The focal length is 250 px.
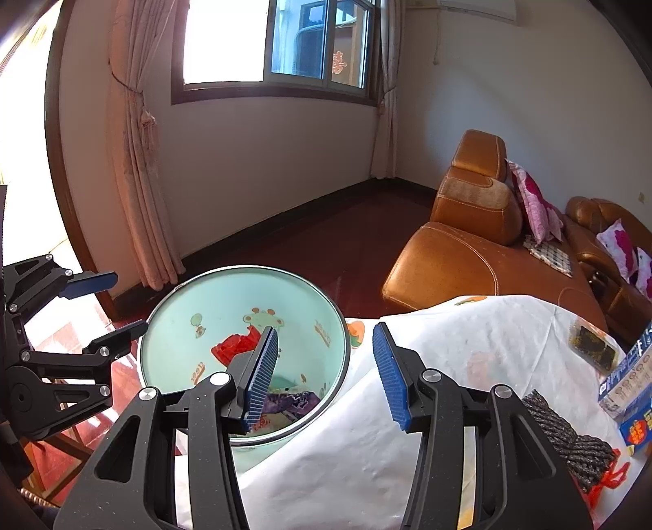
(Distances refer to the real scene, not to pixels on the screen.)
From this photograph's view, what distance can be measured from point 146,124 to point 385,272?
4.437ft

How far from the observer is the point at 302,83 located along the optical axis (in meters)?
1.309

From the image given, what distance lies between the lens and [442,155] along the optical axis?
6.984ft

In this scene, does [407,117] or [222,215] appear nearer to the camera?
[222,215]

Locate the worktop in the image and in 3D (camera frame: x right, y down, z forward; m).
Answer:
(469, 347), at (0.146, 0.079, 0.211)

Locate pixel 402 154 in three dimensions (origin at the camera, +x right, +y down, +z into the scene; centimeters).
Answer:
(83.8, -118.1, 235.8)

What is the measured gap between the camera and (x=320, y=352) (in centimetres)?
31.3

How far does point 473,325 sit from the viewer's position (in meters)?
0.234

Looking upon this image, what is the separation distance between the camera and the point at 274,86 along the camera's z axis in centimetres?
110.8

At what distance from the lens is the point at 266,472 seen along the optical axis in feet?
0.377

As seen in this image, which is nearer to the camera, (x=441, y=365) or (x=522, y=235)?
(x=441, y=365)

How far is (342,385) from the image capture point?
19.6 centimetres

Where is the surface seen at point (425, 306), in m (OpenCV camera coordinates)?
(0.310, 0.118, 0.705)

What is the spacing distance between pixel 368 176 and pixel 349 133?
24.57 inches

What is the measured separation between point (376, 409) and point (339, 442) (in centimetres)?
3.8

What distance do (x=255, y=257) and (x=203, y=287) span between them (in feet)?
3.716

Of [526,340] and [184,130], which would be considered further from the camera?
[184,130]

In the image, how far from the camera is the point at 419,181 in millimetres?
2403
